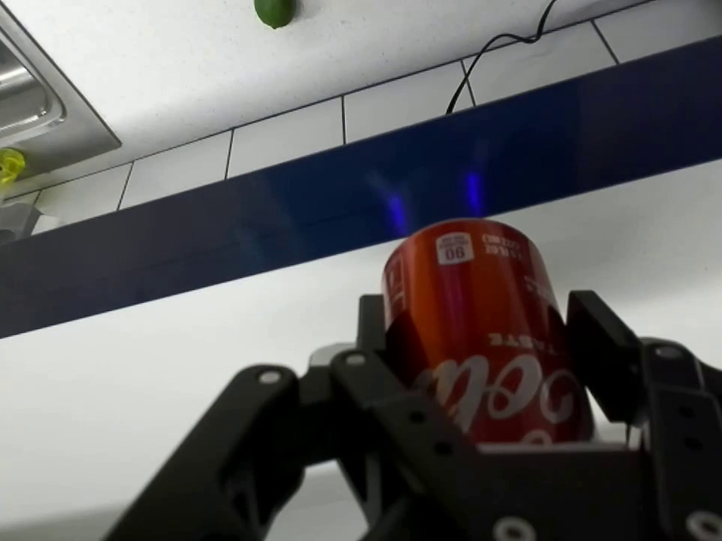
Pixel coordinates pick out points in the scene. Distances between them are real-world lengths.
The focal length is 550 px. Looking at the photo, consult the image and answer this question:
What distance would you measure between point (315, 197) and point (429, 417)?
0.604 ft

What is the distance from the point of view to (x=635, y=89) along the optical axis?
24.1 cm

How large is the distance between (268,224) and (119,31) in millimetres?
714

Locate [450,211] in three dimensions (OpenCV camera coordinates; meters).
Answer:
(0.038, -0.025, 0.232)

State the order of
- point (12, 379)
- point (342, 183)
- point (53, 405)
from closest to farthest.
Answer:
point (342, 183)
point (12, 379)
point (53, 405)

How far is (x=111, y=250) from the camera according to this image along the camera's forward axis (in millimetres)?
293

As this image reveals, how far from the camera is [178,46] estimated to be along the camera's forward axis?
839 mm

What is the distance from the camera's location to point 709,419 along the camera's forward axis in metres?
0.089

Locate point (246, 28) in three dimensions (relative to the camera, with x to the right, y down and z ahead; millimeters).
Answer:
(-171, -362, 820)

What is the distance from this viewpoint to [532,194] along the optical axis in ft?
0.732

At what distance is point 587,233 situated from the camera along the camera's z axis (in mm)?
231

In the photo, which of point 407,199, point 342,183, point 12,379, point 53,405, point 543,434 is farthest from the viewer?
point 53,405

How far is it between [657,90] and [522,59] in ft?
2.162

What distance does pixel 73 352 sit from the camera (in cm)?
28.4

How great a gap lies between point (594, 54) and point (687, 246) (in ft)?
2.187

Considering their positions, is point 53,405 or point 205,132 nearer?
point 53,405

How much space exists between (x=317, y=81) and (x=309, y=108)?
5.0cm

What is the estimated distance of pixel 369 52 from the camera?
861 millimetres

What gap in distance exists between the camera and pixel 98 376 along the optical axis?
303 millimetres

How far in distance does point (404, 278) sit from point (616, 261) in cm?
13.0

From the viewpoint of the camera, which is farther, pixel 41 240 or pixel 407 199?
pixel 41 240

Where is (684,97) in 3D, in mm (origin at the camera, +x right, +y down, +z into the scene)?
(138, -74, 229)

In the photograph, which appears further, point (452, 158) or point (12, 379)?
point (12, 379)
